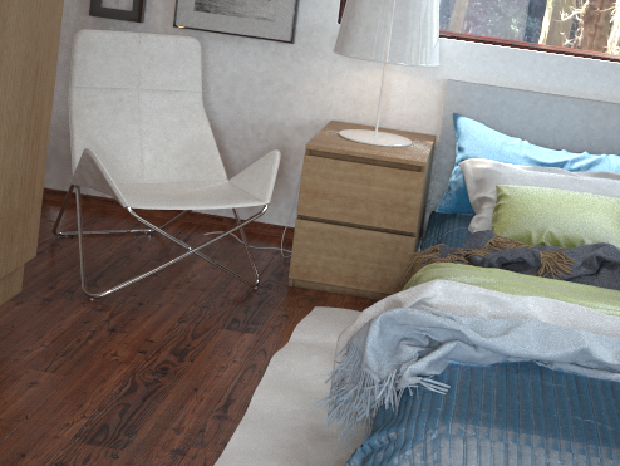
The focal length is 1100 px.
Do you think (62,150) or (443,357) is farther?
(62,150)

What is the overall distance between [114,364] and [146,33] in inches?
56.4

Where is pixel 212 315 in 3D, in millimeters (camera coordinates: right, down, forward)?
(-307, 253, 3619)

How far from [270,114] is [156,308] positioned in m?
1.17

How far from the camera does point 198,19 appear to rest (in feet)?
14.5

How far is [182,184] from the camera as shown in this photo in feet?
13.3

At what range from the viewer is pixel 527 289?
2.92 metres

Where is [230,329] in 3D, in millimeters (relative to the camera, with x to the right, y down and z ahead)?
(-243, 288, 3519)

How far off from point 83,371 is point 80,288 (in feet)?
2.21

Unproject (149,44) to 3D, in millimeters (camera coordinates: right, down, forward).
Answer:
(-600, -701, 4081)

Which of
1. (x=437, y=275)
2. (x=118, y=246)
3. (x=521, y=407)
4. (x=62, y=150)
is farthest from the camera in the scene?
(x=62, y=150)

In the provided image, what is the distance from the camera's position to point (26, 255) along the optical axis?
3.18 metres

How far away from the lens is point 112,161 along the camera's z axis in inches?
156

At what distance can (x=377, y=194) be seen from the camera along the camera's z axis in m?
3.85

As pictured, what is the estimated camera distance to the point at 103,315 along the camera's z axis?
11.5ft

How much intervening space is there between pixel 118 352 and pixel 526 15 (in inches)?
85.4

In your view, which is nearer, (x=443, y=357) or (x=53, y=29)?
(x=443, y=357)

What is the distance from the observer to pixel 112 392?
299 centimetres

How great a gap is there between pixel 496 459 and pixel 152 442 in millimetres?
903

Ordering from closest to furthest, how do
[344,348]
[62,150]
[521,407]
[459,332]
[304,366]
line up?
[521,407] → [459,332] → [344,348] → [304,366] → [62,150]

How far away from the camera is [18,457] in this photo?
261 cm

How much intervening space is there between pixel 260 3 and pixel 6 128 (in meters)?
1.73

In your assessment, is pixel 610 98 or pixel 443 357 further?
pixel 610 98
